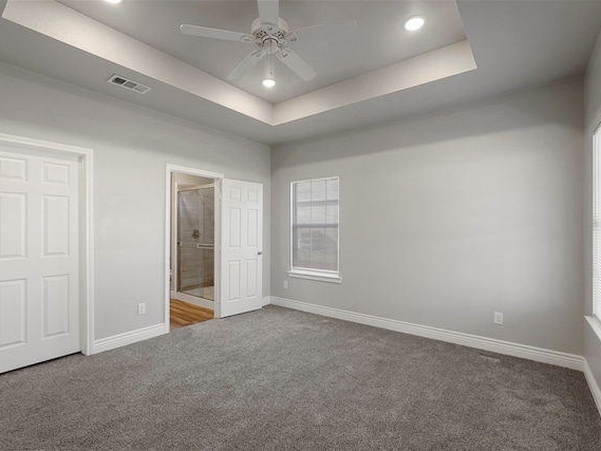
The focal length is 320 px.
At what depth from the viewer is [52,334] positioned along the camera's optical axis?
9.86ft

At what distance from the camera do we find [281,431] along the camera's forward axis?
2013 mm

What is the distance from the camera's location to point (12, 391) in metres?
2.42

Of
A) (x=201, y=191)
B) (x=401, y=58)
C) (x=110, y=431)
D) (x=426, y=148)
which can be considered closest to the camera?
(x=110, y=431)

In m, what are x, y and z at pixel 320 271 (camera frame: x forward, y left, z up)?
(4.85, -0.29, -0.70)

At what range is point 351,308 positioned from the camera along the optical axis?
445 cm

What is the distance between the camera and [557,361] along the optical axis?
3.07 meters

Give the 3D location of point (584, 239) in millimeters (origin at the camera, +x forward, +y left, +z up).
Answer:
(2931, -2517, -121)

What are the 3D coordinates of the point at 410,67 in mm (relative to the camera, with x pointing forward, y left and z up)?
(3201, -1074, 1557)

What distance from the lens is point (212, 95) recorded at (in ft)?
11.5

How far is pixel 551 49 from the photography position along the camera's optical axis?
8.39 feet

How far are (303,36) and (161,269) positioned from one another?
2973 mm

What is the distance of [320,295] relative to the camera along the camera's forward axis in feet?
15.6

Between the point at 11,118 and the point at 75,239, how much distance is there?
3.85 feet

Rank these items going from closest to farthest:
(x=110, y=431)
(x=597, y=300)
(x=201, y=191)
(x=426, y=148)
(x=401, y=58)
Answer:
1. (x=110, y=431)
2. (x=597, y=300)
3. (x=401, y=58)
4. (x=426, y=148)
5. (x=201, y=191)

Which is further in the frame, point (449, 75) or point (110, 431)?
point (449, 75)

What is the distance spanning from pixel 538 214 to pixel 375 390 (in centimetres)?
229

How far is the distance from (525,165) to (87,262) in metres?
4.45

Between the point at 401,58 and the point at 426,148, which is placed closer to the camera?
the point at 401,58

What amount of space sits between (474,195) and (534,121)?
86cm

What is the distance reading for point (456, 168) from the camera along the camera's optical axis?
3.64m

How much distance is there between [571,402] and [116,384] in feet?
11.3

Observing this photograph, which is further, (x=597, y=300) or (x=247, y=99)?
(x=247, y=99)
